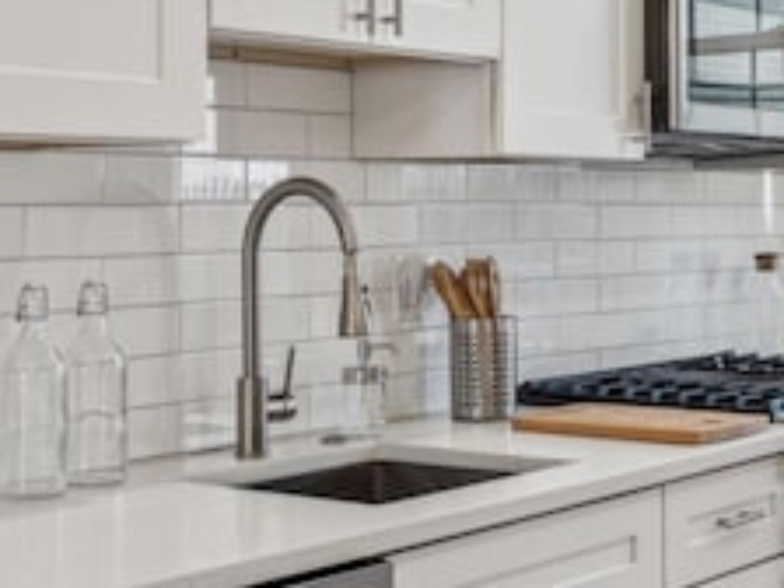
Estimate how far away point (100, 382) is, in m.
2.475
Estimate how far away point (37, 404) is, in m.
2.398
